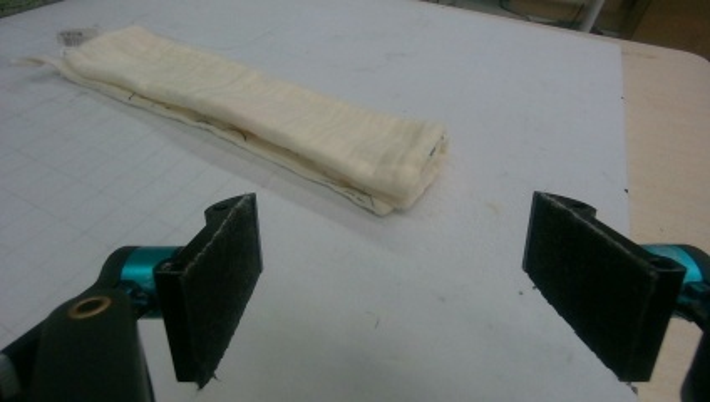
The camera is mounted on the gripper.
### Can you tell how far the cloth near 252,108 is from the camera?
In this image, the depth of the cloth near 252,108 is roughly 229 mm.

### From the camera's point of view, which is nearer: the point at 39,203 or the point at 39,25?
In the comparison between the point at 39,203 and the point at 39,25, the closer to the camera is the point at 39,203.

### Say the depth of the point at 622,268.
From the look of it, the point at 622,268 is 70 mm from the camera.

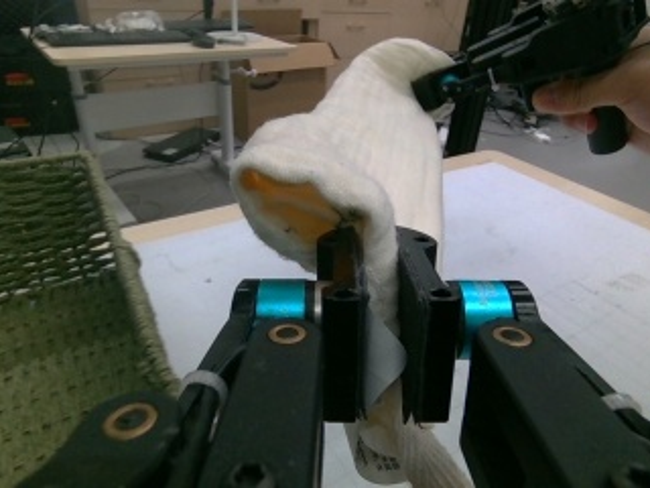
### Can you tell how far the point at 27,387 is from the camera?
In this image, the depth of the point at 27,387 is roughly 293 mm.

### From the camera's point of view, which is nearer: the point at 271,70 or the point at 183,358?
In the comparison between the point at 271,70 and the point at 183,358, the closer to the camera is the point at 183,358.

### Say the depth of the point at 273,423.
From the look of it, the point at 273,423 is 56 mm from the camera.

